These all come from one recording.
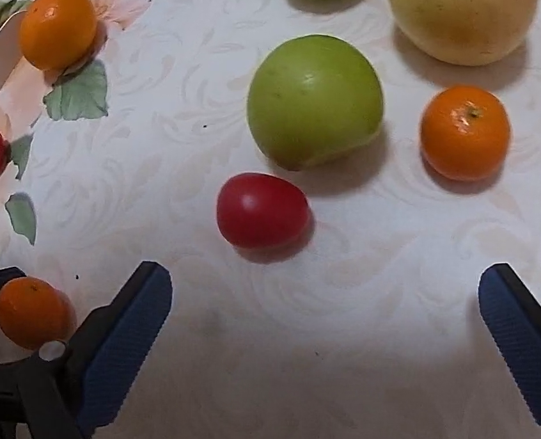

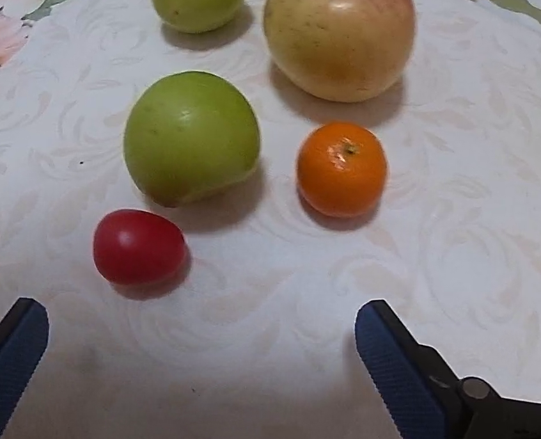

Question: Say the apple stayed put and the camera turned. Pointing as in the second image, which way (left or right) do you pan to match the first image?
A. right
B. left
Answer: B.

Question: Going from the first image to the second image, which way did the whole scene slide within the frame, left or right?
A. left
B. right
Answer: A.

